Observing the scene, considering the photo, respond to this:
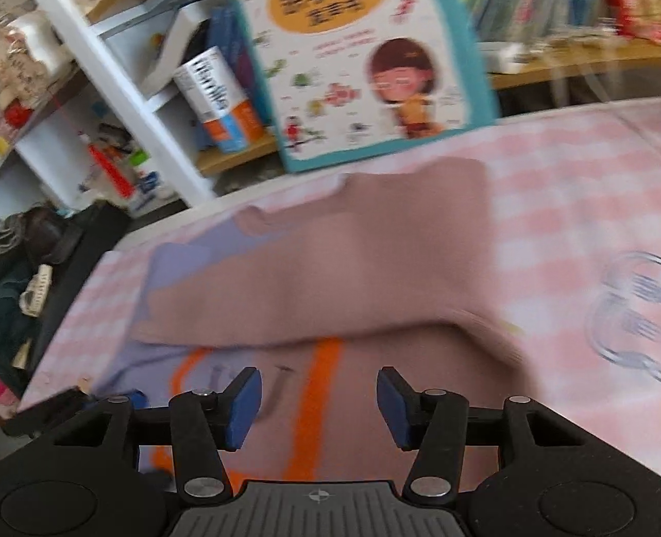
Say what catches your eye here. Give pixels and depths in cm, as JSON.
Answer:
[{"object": "sweater", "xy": [355, 291], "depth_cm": 24.5}]

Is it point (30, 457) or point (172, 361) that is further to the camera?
point (172, 361)

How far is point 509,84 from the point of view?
34.7 cm

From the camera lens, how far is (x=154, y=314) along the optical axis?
33.8 cm

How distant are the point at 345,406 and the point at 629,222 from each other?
0.745ft

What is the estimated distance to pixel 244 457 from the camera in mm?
206

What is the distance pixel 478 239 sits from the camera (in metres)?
0.242

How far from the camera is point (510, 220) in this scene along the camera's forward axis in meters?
0.261

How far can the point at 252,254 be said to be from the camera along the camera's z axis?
33.4 cm

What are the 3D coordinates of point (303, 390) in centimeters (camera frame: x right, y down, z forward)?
(-1.6, 7.4, 22.6)

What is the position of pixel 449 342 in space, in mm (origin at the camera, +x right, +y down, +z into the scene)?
(66, 41, 203)

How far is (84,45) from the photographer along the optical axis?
1.211 ft

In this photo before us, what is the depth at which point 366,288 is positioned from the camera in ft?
0.794

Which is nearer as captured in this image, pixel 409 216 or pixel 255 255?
pixel 409 216

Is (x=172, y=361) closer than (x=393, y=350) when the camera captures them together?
No

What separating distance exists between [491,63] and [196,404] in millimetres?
415

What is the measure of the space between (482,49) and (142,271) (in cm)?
50.7

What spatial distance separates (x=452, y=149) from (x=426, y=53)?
0.103 m
